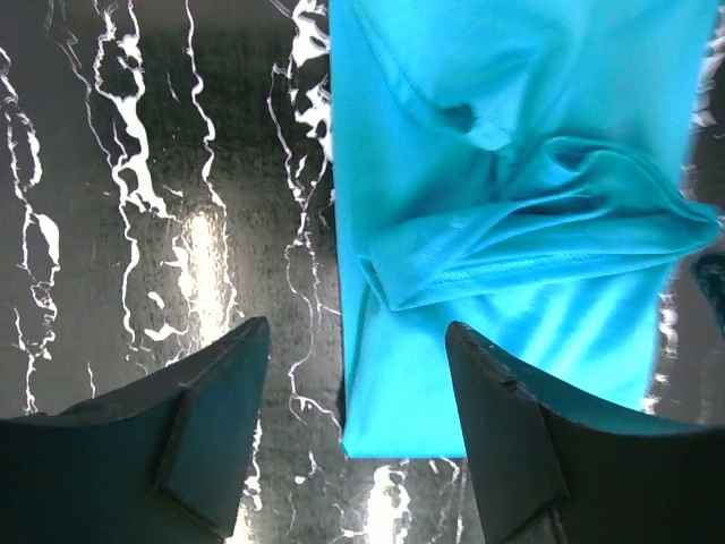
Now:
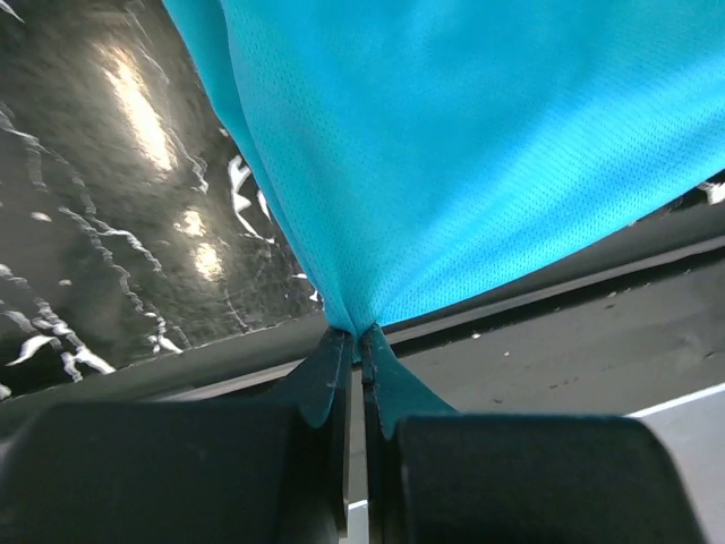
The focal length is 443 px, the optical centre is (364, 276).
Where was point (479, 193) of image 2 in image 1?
out of view
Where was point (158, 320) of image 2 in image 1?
out of view
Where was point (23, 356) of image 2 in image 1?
out of view
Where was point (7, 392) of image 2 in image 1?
out of view
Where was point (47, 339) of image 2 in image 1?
out of view
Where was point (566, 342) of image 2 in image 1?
out of view
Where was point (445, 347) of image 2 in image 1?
out of view
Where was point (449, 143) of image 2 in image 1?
out of view
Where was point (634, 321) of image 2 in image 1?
out of view
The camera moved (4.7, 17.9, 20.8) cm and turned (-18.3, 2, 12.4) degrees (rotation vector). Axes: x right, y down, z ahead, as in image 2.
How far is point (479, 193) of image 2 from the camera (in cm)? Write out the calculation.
Match in image 1: out of view, so can't triangulate
Depth by eye ≈ 14.5 cm
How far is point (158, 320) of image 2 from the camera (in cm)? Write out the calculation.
Match in image 1: out of view, so can't triangulate
Depth by eye ≈ 20.5 cm
